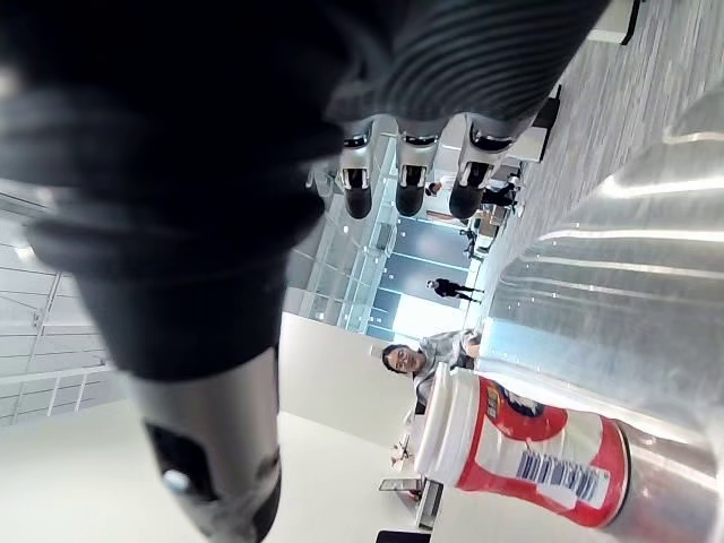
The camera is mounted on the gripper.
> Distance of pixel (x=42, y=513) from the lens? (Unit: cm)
175 cm from the camera.
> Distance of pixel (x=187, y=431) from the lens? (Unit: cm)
6 cm from the camera.
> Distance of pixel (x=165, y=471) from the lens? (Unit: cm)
7 cm from the camera.
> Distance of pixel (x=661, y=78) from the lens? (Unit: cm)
118 cm from the camera.
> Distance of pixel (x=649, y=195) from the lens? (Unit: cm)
28 cm from the camera.
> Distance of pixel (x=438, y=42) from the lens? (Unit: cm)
7 cm from the camera.
